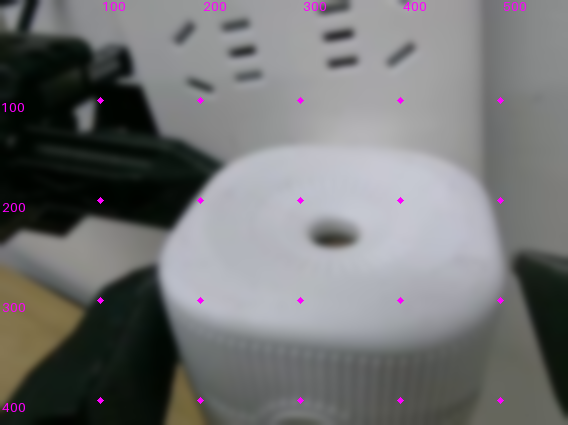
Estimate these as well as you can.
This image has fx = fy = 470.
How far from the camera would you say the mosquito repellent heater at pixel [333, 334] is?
62 millimetres.
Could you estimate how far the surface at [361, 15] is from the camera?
103 millimetres.
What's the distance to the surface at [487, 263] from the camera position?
73 millimetres.
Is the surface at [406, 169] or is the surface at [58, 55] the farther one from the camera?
The surface at [58, 55].
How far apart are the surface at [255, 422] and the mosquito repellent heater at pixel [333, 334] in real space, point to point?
23 millimetres.
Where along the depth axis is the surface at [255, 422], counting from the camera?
73 millimetres.
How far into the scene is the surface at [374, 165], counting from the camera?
96 millimetres.
